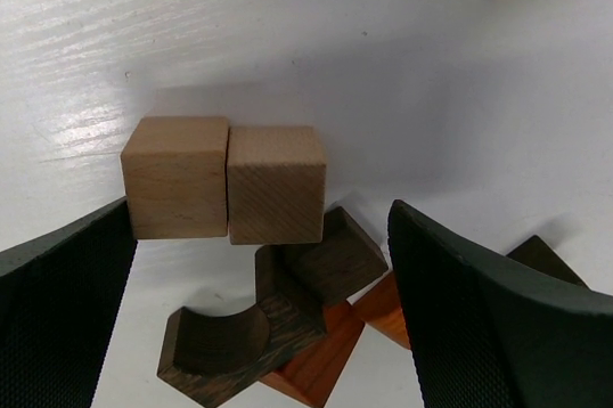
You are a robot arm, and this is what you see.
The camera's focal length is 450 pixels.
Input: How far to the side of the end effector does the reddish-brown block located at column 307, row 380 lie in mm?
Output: right 18 mm
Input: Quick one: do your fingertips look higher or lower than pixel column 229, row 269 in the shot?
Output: higher
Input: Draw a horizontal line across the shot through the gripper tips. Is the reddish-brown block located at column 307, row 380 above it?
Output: no
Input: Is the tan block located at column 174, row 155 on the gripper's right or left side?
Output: left
